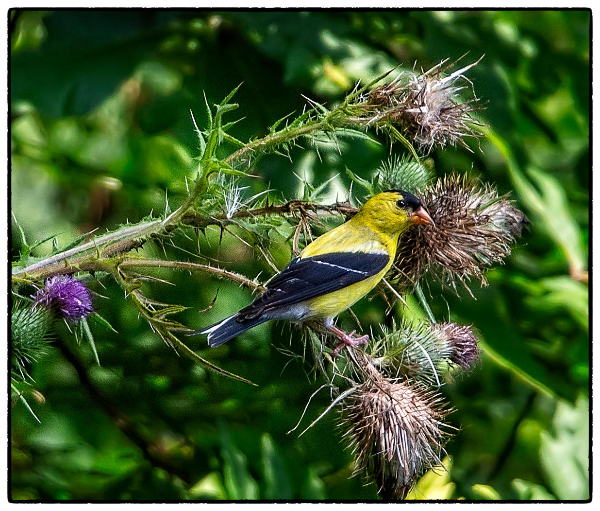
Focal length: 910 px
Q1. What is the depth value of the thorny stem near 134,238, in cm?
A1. ~40.4 cm

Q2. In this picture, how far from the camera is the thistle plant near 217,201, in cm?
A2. ~40.2 cm

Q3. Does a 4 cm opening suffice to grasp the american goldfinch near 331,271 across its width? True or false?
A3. false

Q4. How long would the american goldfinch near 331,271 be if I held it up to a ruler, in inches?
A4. ~4.8 in

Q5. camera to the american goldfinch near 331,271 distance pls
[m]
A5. ~0.444 m

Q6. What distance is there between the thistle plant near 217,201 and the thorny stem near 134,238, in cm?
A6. ~4.1 cm

